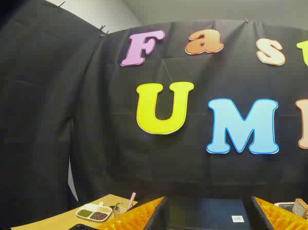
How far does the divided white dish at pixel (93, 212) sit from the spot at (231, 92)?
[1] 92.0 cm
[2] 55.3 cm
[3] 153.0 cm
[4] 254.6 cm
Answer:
1
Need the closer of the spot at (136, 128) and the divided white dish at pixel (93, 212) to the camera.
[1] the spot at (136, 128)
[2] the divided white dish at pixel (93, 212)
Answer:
2
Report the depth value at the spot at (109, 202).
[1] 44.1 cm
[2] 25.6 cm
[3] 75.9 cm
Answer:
3
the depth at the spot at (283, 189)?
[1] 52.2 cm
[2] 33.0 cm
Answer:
1
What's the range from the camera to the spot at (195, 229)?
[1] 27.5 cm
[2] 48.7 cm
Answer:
1
